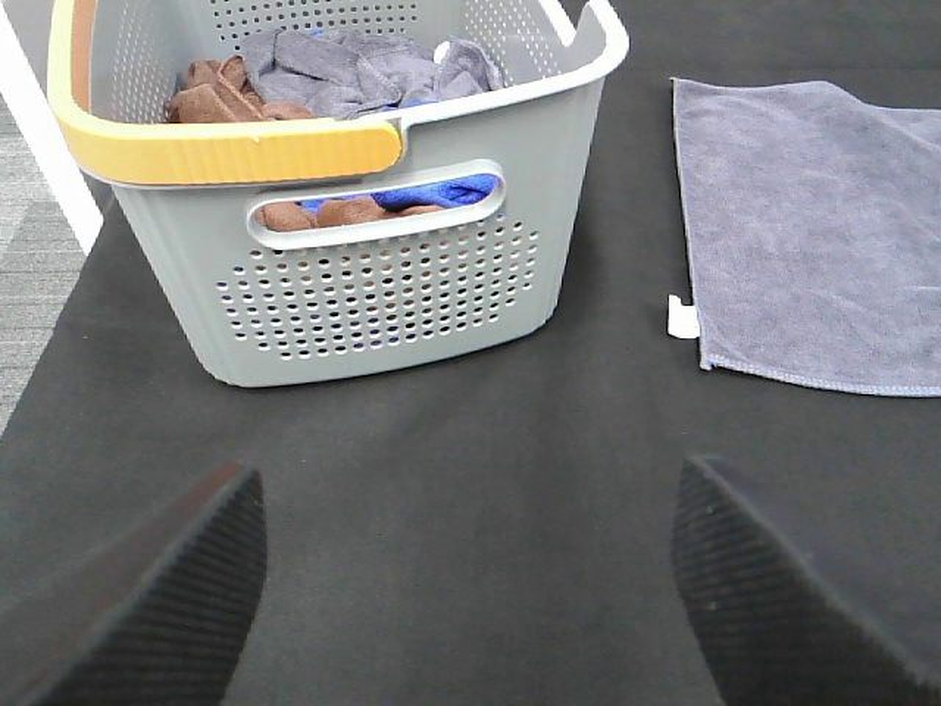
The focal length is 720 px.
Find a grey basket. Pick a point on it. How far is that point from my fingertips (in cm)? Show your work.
Where the fingertips would meet: at (467, 511), depth ≈ 12.1 cm
Grey basket: at (374, 297), depth ≈ 39.0 cm
Forward = object depth - fingertip depth = 39.0 - 12.1 = 26.9 cm
Right of the fingertips ≈ -5.0 cm
Down from the fingertips ≈ -4.4 cm
Total distance = √(forward² + right² + down²) = √(26.9² + (-5.0)² + (-4.4)²) = 27.7 cm
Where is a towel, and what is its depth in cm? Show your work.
Pixel: (344, 74)
Edge pixels: (249, 74), (500, 74)
Apparent span = 500 - 249 = 251 px
True span ≈ 18.8 cm
Depth = focal length × true span / apparent span = 720 × 18.8 / 251 = 53.9 cm
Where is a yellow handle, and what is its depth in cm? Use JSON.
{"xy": [291, 150], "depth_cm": 29.7}
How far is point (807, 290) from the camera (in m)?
0.502
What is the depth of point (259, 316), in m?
0.386
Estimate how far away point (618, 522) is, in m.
0.387
